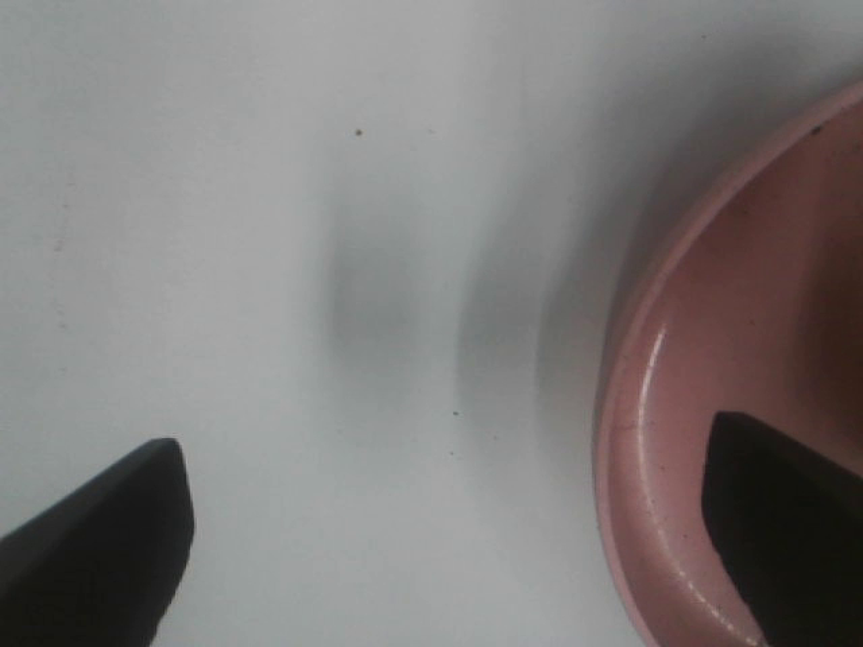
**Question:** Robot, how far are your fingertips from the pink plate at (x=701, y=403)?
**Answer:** approx. 94 mm

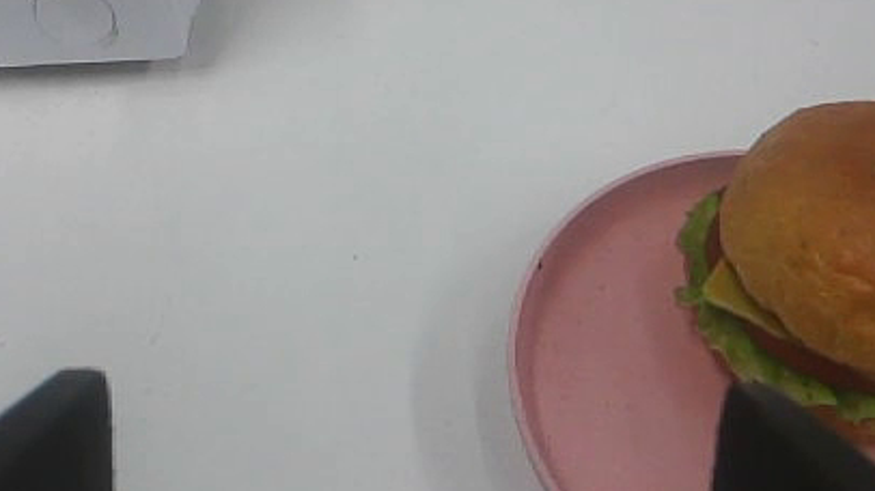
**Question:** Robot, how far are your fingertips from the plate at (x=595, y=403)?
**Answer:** approx. 290 mm

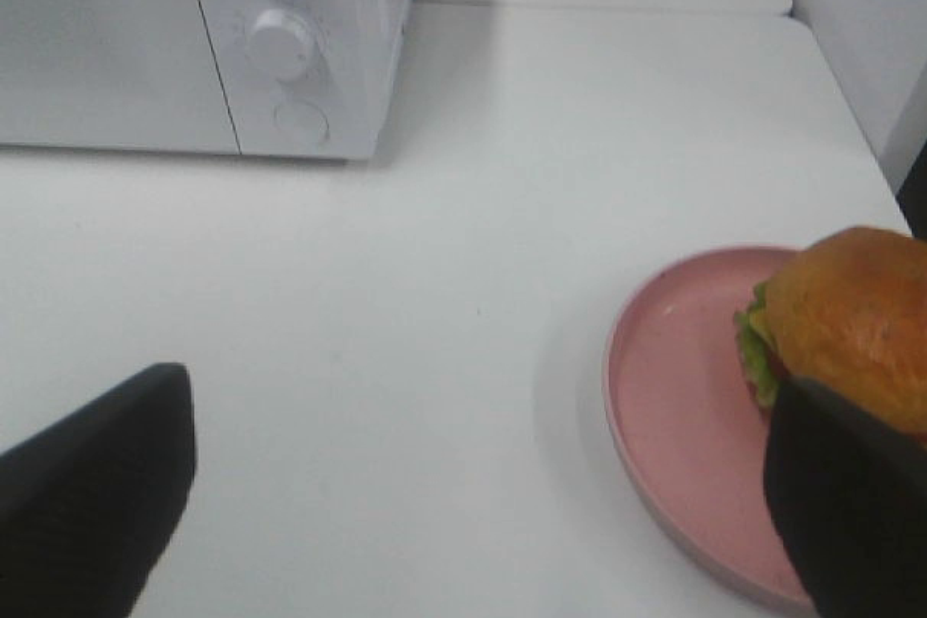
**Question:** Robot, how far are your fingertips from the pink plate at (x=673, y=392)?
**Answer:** approx. 298 mm

